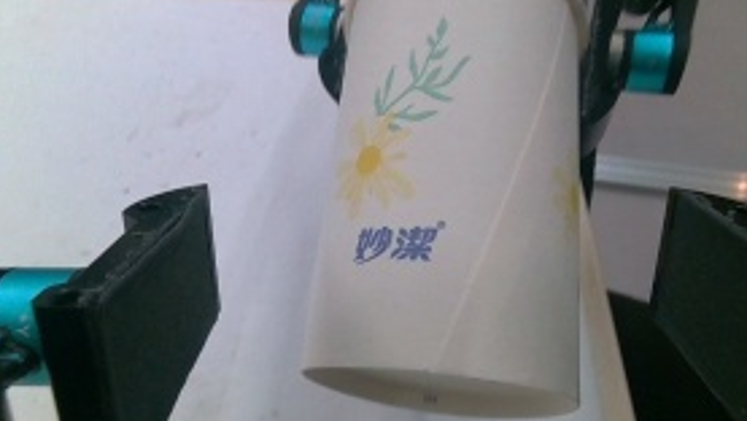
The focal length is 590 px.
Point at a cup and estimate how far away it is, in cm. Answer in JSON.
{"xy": [459, 201], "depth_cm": 10.3}
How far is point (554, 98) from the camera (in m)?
0.116
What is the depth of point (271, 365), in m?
0.228
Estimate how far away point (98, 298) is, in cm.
6.8
